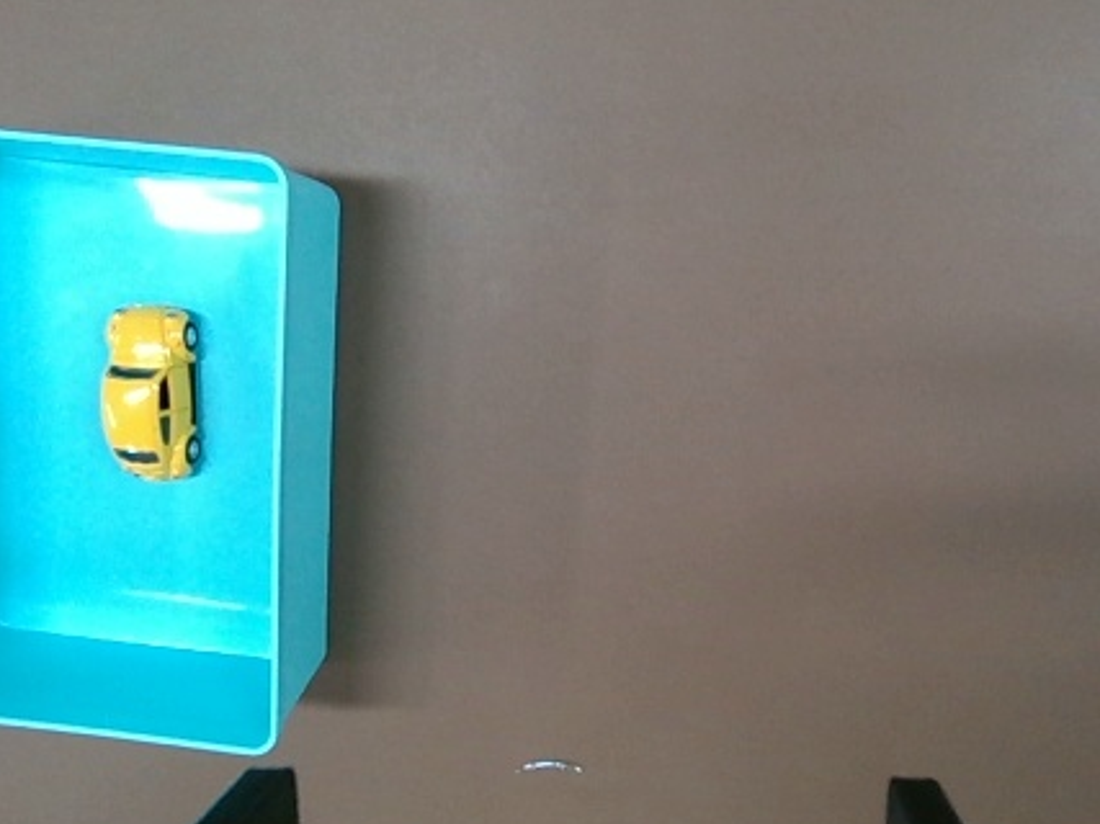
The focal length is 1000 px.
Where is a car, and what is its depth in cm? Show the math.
Location: (148, 387)
Edges: (147, 304), (151, 479)
Apparent size = √((151 − 147)² + (479 − 304)²) = 175 px
True size ≈ 10.4 cm
Distance from the camera = focal length × true size / apparent size = 1000 × 10.4 / 175 = 59.4 cm
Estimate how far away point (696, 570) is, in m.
0.621
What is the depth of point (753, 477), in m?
0.608
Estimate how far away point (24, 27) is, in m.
0.571
